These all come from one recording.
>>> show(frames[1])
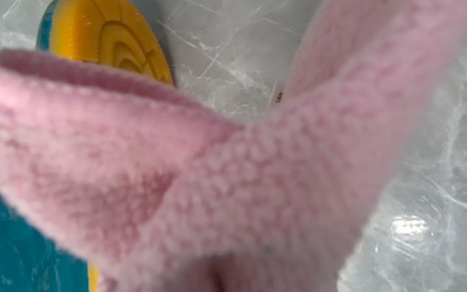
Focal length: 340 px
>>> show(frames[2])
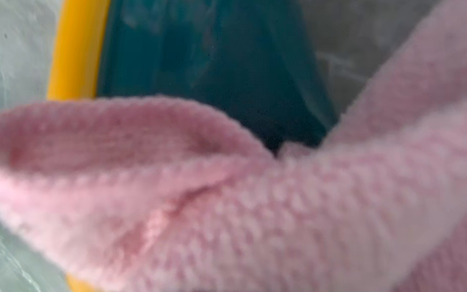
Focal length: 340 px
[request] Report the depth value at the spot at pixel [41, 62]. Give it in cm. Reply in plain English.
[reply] The spot at pixel [41, 62] sits 17.5 cm from the camera.
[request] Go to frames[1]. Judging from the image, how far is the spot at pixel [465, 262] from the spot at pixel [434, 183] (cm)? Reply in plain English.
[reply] A straight line from the spot at pixel [465, 262] to the spot at pixel [434, 183] would be 4.9 cm long.
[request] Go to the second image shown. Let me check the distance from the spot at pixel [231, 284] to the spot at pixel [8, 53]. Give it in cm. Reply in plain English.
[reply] Straight-line distance, the spot at pixel [231, 284] to the spot at pixel [8, 53]: 18.7 cm.
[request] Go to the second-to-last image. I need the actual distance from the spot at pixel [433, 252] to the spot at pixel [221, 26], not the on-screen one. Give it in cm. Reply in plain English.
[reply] The Euclidean distance from the spot at pixel [433, 252] to the spot at pixel [221, 26] measures 18.4 cm.
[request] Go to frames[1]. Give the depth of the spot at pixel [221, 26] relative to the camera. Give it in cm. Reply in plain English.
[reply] The spot at pixel [221, 26] has a depth from the camera of 21.1 cm.
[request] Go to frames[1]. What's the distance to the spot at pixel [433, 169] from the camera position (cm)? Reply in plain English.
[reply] From where the picture was taken, the spot at pixel [433, 169] is about 20.8 cm away.
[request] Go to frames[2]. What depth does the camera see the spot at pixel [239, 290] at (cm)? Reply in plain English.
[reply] Measured from the camera, the spot at pixel [239, 290] is 7.0 cm away.
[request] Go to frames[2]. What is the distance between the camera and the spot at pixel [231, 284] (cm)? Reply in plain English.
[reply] Along the camera's viewing axis, the spot at pixel [231, 284] is 6.8 cm out.
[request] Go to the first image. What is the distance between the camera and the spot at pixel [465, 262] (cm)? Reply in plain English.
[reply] The camera depth at the spot at pixel [465, 262] is 21.9 cm.
